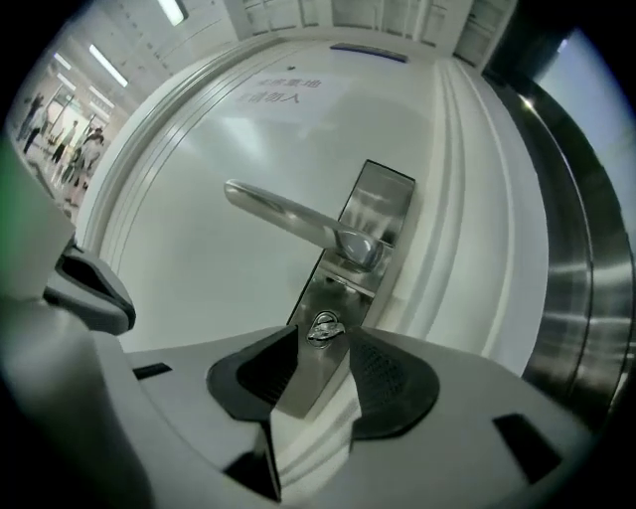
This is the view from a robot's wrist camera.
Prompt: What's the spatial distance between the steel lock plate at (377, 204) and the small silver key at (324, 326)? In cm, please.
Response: 14.1 centimetres

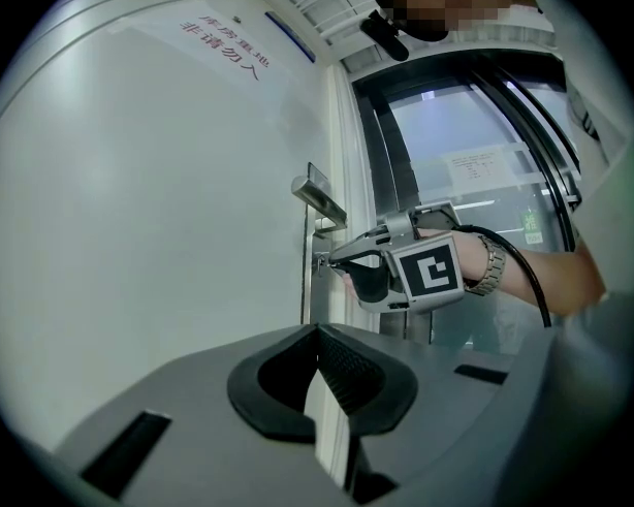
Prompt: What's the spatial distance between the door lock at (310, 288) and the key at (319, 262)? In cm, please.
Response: 4.8 centimetres

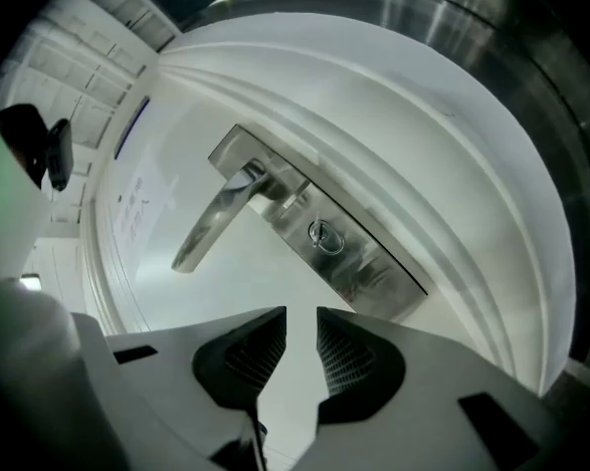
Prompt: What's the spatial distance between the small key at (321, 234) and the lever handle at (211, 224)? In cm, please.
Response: 10.1 centimetres

